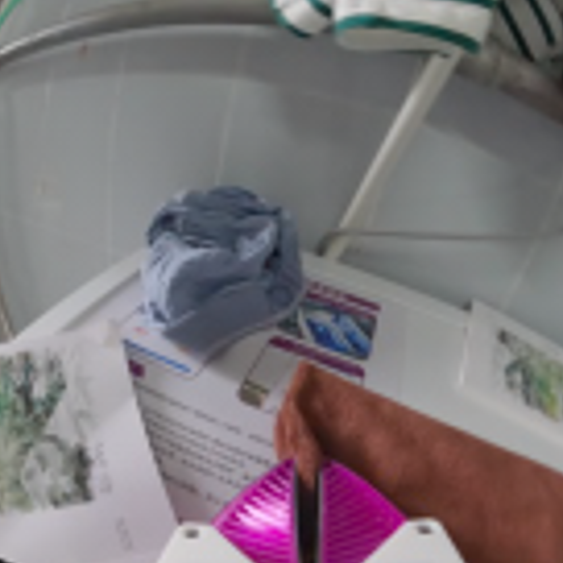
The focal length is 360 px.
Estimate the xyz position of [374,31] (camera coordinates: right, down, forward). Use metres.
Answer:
(0.043, -0.126, 0.142)

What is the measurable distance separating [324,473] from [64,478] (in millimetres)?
132

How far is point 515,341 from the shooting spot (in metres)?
0.336

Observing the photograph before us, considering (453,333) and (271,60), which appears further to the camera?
(271,60)

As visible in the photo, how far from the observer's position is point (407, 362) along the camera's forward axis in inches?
11.45

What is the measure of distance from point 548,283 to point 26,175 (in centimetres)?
91.9

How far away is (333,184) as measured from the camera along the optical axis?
415 mm

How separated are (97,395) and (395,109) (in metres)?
0.383

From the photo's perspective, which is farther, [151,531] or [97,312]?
[97,312]

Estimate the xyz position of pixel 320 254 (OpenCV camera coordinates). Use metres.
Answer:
(0.047, -0.033, 0.436)

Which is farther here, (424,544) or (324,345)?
(324,345)

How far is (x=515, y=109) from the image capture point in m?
0.299

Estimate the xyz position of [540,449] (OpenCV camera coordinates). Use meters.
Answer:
(0.215, 0.132, 0.218)

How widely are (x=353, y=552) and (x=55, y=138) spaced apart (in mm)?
714

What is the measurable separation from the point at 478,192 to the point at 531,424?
251mm

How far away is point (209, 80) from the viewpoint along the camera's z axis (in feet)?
1.338

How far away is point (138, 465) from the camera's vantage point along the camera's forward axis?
159 millimetres

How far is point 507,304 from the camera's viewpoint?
391mm

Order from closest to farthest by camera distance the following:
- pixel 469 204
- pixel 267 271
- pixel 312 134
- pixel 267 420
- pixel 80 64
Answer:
pixel 267 420 < pixel 267 271 < pixel 469 204 < pixel 312 134 < pixel 80 64

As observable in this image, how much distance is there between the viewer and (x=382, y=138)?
0.372m

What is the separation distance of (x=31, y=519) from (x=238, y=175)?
1.396ft

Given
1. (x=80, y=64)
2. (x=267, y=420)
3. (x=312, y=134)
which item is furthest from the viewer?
(x=80, y=64)

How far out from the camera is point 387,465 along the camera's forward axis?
0.177 m
